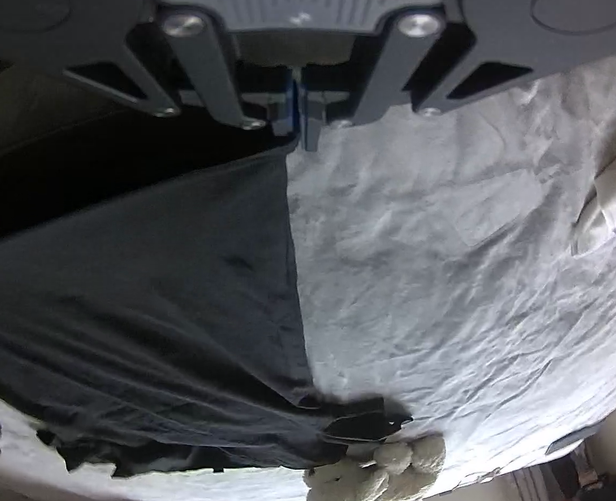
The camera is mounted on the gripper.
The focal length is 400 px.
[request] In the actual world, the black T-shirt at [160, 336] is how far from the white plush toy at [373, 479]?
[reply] roughly 50.5 cm
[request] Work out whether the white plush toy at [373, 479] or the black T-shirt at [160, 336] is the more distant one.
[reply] My answer is the white plush toy.
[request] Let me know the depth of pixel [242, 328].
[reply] Estimated at 33.1 cm.
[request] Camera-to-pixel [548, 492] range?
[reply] 189.8 cm, roughly.
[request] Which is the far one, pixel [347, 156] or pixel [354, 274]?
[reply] Probably pixel [354, 274].
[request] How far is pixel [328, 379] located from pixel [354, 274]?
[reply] Roughly 16.9 cm.
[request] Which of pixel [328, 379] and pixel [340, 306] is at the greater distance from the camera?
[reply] That would be pixel [328, 379].
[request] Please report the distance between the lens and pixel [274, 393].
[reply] The camera is 41.9 cm from pixel [274, 393].
